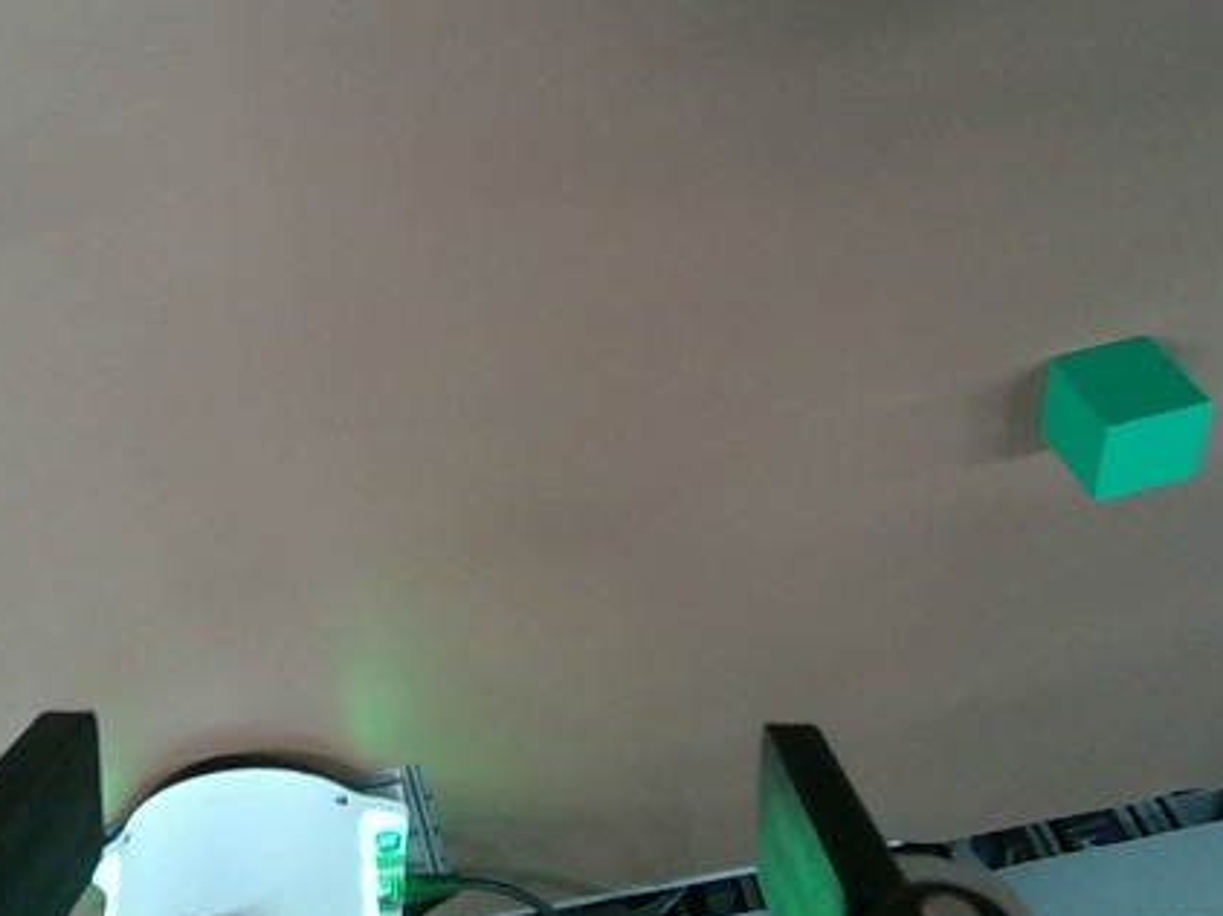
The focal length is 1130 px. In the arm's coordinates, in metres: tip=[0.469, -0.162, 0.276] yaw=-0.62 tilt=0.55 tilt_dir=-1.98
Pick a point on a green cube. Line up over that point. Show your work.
Green cube: at (1125, 418)
Where the gripper would land: (361, 67)
Gap right in the picture: about 0.323 m
Gap up in the picture: about -0.170 m
Picture right, in the arm's axes = (cos(yaw), sin(yaw)) = (cos(-0.62), sin(-0.62)) = (0.814, -0.581)
Picture up, in the arm's axes = (-sin(yaw), cos(yaw)) = (0.581, 0.814)
Move = gap right * picture right + gap up * picture up = 0.323 * (0.814, -0.581) + (-0.170) * (0.581, 0.814) = (0.164, -0.326) m
Target = tip + move = (0.469, -0.162) + (0.164, -0.326) = (0.633, -0.488) m
Length of the move = sqrt(0.164^2 + (-0.326)^2) = 0.365 m
Already lined up (within 0.02 m)? 0.365 >= 0.02, so no
